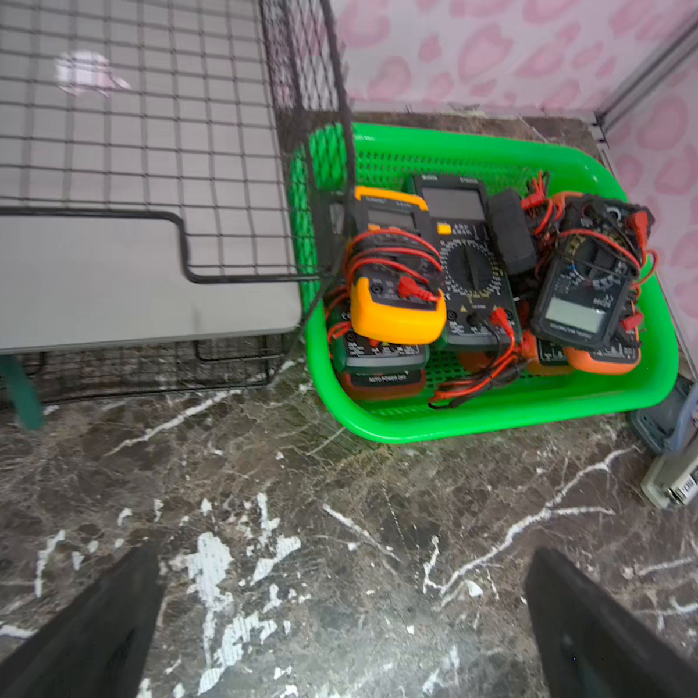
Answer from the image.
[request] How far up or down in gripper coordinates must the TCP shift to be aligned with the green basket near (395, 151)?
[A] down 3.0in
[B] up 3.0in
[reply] B
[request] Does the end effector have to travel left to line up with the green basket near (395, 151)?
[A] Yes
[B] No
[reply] B
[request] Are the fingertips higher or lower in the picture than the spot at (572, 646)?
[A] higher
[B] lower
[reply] A
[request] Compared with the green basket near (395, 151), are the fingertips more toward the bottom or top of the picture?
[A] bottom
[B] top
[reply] A
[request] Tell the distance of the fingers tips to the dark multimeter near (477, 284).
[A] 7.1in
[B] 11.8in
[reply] B
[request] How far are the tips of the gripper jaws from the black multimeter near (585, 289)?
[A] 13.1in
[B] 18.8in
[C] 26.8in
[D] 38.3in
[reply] A
